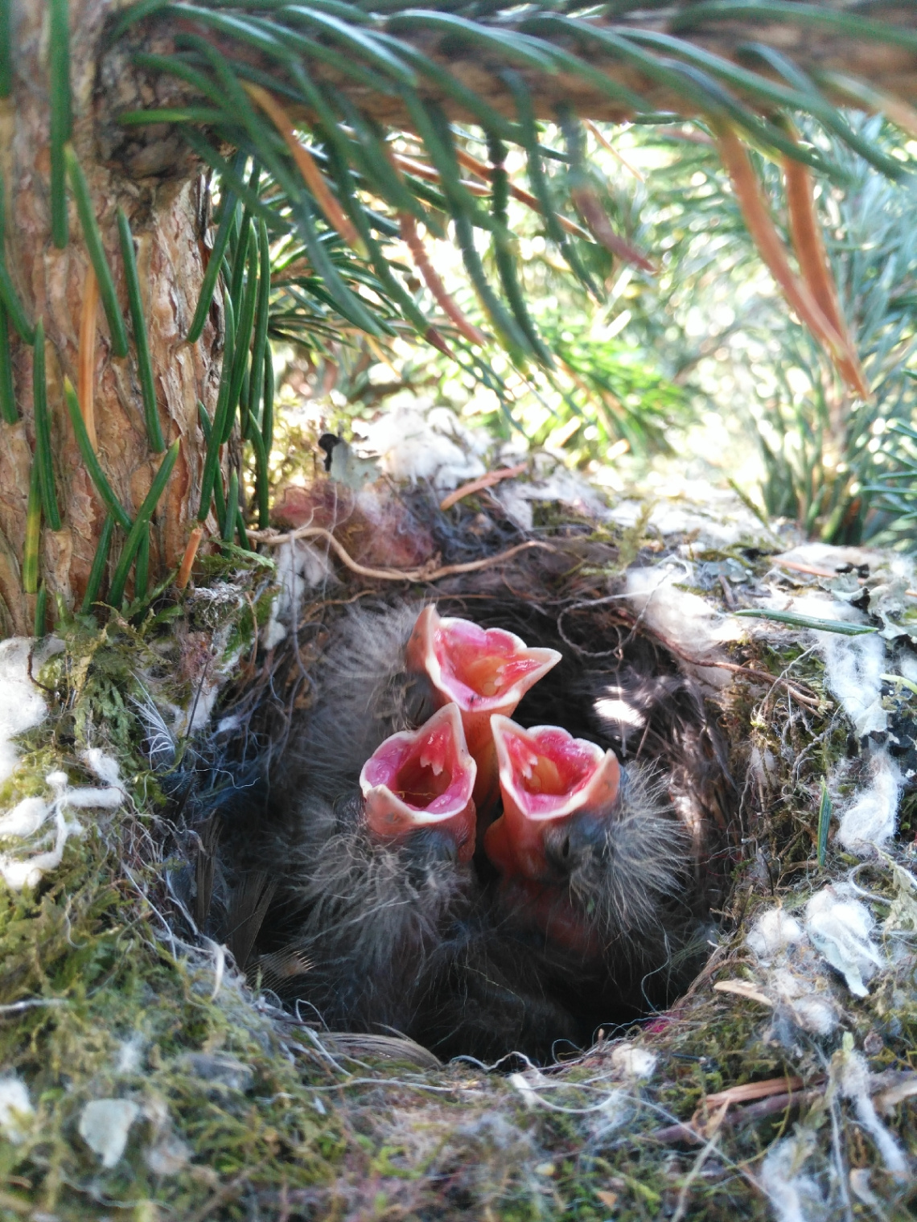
* **d(the dead twig on nest near (x=392, y=573), the white fluffy fiber near (x=425, y=444)):** 1.8 cm
* **d(the dry twig near (x=481, y=484), the nest cup near (x=458, y=936)):** 5.6 cm
* **d(the baby bird near (x=378, y=878), point (x=579, y=31)):** 8.2 cm
* **d(point (x=44, y=615), point (x=48, y=579)):** 0.3 cm
* **depth order point (x=579, y=31) vs the dead twig on nest near (x=392, y=573) - farther:** the dead twig on nest near (x=392, y=573)
